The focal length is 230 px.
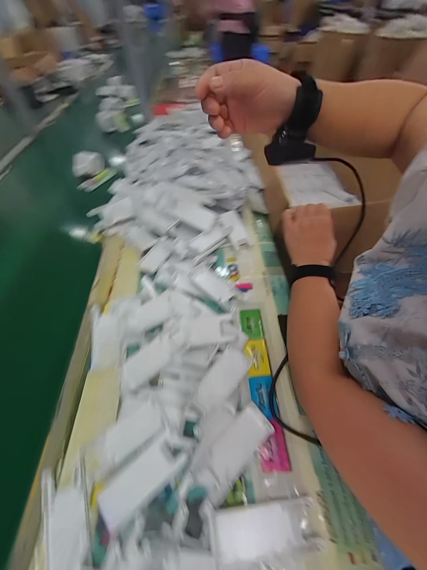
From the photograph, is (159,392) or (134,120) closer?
(159,392)

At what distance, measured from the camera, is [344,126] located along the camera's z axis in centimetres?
31.5

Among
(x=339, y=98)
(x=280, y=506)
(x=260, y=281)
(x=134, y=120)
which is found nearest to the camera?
(x=280, y=506)

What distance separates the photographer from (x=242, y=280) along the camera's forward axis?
0.42m

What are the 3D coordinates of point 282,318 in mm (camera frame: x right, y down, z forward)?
(111, 54, 370)

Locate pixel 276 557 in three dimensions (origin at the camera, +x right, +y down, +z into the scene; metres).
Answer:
(0.060, 0.259, 0.220)

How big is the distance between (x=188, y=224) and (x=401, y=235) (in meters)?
0.34

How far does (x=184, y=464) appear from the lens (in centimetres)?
24.9

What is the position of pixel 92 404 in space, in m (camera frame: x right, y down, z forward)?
(-0.156, 0.154, 0.299)

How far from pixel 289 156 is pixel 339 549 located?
0.45m

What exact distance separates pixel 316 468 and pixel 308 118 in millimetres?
425

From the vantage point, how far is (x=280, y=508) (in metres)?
0.23

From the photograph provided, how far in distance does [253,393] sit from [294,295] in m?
0.17

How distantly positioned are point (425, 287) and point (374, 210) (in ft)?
0.96

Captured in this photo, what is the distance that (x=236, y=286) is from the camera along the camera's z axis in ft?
1.33

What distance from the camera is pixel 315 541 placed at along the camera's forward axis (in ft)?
0.72

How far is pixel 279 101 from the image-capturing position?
0.28 meters

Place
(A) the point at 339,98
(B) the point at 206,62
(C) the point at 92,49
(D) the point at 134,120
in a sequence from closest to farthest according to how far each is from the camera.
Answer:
(A) the point at 339,98
(D) the point at 134,120
(B) the point at 206,62
(C) the point at 92,49

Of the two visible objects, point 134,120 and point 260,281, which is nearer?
point 260,281

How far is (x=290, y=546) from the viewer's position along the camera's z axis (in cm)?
21.9

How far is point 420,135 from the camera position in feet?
1.00

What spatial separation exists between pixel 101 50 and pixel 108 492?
109.98 inches
